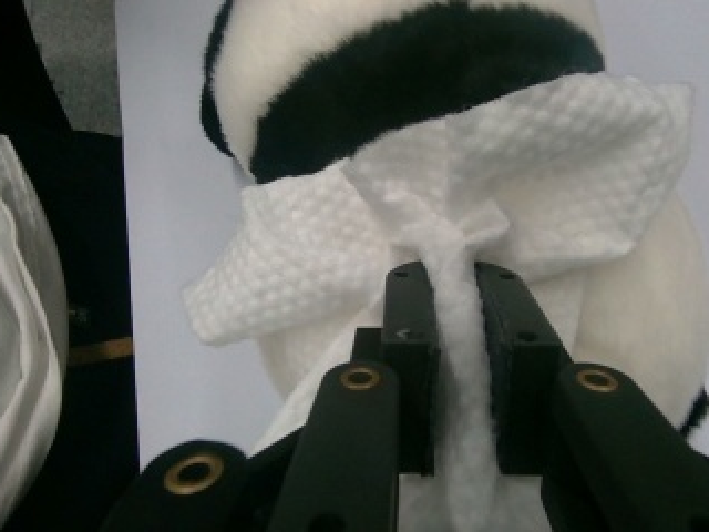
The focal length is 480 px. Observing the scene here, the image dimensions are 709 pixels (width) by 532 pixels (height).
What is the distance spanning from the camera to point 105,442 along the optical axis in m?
0.296

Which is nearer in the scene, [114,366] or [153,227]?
[153,227]

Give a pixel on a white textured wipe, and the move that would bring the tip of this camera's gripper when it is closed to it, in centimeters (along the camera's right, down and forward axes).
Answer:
[552, 167], offset (2.3, -2.8, -1.2)

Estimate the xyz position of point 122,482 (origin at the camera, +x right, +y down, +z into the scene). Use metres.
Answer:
(-0.132, 0.124, 0.288)

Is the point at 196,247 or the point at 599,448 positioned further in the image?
the point at 196,247

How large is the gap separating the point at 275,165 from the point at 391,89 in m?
0.045

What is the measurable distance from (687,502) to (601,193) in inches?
2.87

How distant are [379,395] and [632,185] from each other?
75 mm

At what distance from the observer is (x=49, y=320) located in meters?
0.297

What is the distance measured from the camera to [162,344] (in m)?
0.216

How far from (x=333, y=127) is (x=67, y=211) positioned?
0.952ft

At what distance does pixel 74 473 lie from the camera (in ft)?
0.941

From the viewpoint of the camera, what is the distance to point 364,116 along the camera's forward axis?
121 millimetres

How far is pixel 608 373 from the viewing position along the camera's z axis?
0.219 feet

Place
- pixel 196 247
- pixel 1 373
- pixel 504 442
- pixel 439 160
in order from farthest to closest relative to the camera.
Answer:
pixel 1 373
pixel 196 247
pixel 439 160
pixel 504 442

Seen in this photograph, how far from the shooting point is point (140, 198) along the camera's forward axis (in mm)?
255

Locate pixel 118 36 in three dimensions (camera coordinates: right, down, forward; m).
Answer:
(-0.147, -0.144, 0.316)

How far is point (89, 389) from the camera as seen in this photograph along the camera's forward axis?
0.310m
